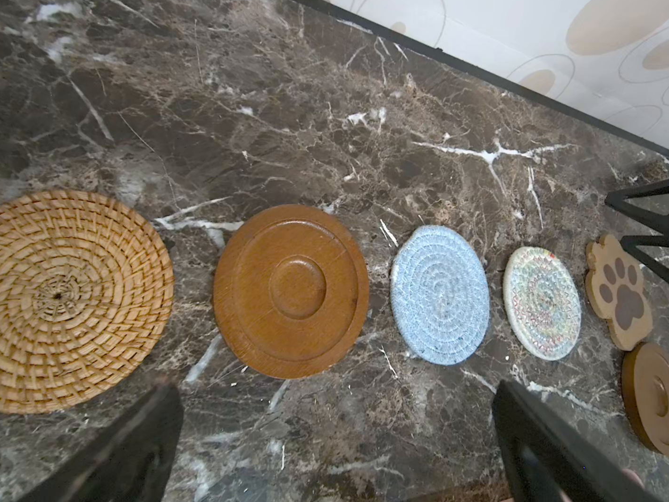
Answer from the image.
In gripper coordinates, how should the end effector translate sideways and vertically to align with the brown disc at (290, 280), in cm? left by 3.1; down by 4.6
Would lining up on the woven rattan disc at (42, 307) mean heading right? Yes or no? No
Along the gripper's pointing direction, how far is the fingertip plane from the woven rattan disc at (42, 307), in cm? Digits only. 6.9
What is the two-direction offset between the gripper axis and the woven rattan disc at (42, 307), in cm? left by 15.3; down by 2.4
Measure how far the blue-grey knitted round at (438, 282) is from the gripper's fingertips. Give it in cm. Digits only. 19.8
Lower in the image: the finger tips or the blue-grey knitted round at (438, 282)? The finger tips
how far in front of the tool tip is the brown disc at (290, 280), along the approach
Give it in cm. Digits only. 11.8
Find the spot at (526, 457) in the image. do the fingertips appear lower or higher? Higher
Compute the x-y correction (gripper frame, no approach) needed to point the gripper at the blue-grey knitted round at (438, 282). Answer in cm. right by 8.8; down by 7.9
